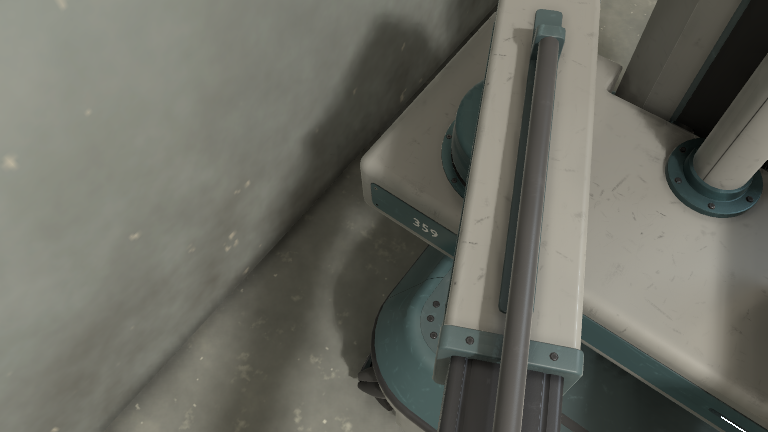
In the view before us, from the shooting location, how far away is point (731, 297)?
549mm

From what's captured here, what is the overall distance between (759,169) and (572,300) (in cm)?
35.1

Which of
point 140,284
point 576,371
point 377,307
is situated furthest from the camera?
point 377,307

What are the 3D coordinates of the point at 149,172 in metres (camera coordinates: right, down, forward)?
(-0.263, -0.049, 0.694)

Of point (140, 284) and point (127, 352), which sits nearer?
point (140, 284)

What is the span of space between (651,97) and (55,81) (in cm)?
57.0

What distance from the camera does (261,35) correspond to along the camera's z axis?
2.389ft

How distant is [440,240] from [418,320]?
0.396 feet

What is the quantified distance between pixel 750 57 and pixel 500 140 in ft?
0.868

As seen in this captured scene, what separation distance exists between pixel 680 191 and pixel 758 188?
2.93 inches

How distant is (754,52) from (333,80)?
0.557 m

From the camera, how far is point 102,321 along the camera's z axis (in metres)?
0.769

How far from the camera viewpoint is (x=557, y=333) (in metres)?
0.381

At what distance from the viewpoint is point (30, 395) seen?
0.730m

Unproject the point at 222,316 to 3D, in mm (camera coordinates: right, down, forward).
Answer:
(-260, 162, 996)

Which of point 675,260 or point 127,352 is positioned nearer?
point 675,260

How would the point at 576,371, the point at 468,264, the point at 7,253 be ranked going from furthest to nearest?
the point at 7,253 → the point at 468,264 → the point at 576,371

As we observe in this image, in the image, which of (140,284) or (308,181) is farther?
(308,181)

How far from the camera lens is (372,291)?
1.010 m

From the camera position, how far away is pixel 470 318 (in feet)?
1.270

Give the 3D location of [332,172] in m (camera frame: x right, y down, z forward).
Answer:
(-0.091, -0.077, 1.090)

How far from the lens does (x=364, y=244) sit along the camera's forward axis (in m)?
1.052

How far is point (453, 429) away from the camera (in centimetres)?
36.2
